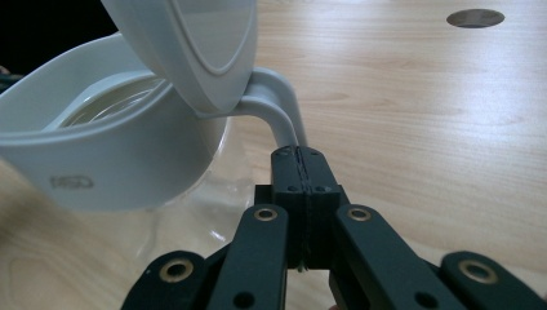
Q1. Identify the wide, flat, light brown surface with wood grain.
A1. a wooden table

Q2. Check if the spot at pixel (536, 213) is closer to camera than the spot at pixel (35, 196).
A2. Yes

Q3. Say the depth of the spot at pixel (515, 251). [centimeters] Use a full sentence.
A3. The estimated depth of the spot at pixel (515, 251) from the camera is 12.8 centimeters.

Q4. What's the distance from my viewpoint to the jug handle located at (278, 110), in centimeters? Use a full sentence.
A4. Measured from the camera, the jug handle located at (278, 110) is 10.3 centimeters away.

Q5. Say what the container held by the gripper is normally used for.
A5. holding and pouring liquids

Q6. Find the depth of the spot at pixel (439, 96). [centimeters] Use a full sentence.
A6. The scene depth at the spot at pixel (439, 96) is 21.4 centimeters.

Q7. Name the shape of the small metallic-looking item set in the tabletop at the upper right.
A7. round

